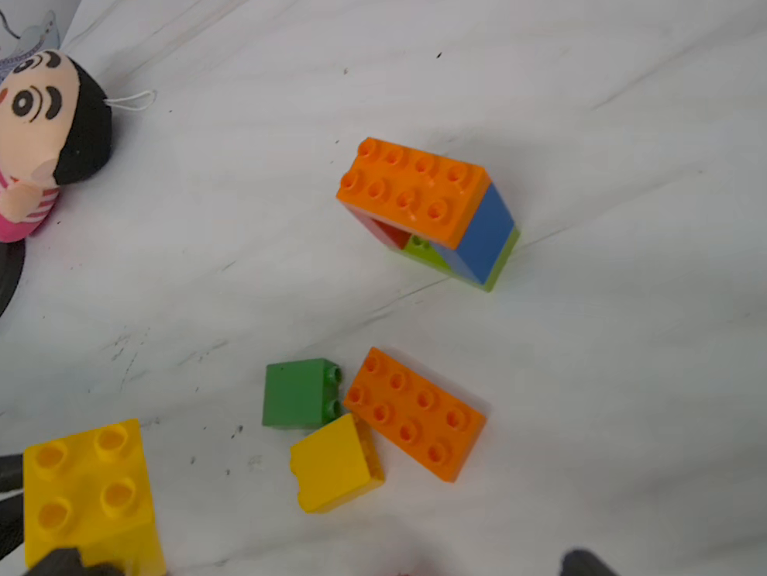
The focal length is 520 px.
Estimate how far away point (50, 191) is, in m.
0.497
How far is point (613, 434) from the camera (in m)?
0.202
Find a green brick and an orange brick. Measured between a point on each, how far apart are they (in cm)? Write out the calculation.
Green brick: at (302, 384), depth ≈ 27.1 cm
Orange brick: at (395, 401), depth ≈ 24.6 cm
Gap across the image ≈ 4.5 cm
Depth gap = 27.1 − 24.6 = 2.5 cm
Distance = √(gap across the image² + depth gap²) = √(4.5² + 2.5²) = 5.1 cm
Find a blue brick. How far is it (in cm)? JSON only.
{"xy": [472, 259], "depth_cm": 22.2}
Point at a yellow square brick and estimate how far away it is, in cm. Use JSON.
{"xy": [85, 478], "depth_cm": 13.0}
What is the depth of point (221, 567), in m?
0.282
